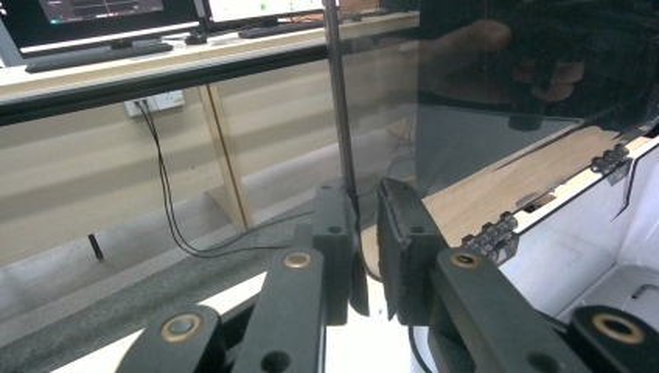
The spot at x=195, y=103 appears at a camera distance of 114.5 cm.
Given the spot at x=485, y=243 and the spot at x=109, y=254, the farther one from the lens is the spot at x=109, y=254.
In camera coordinates, the spot at x=151, y=134 has a depth of 109.5 cm.
The depth of the spot at x=160, y=187 is 118.1 cm.
The camera depth at the spot at x=73, y=55 is 117.1 cm.
